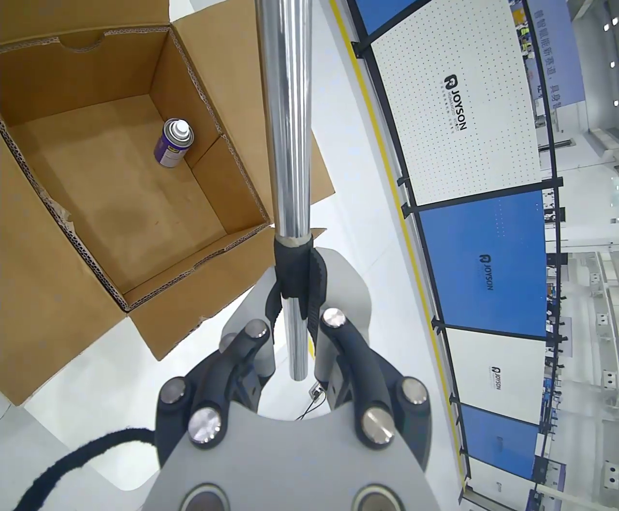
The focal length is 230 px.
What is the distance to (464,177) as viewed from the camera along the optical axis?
189.1 centimetres

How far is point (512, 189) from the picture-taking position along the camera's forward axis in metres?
1.702

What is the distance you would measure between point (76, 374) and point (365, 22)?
109.12 inches

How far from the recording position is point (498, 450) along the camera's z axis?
9.500 ft

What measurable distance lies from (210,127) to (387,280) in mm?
2012

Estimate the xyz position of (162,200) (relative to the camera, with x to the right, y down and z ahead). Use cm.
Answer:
(-24.3, -10.9, 41.8)

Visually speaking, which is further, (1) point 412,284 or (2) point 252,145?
(1) point 412,284

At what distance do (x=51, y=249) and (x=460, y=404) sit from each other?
4204 mm

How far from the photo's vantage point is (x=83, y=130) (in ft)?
1.133

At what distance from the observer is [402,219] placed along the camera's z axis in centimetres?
231.0

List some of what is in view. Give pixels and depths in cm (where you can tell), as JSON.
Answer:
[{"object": "small purple spray can", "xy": [173, 142], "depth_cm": 34.6}, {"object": "shiny metal rod", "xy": [285, 145]}, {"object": "open cardboard box", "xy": [57, 271], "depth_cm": 21.9}]

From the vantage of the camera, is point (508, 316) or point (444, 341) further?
point (444, 341)

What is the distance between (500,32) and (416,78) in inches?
23.87

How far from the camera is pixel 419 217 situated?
2.327 meters

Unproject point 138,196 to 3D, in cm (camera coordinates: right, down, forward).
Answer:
(-27.1, -11.1, 39.4)

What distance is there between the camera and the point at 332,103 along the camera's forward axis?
1.675m

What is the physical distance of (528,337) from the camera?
6.880 ft

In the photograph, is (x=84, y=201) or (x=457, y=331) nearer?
(x=84, y=201)
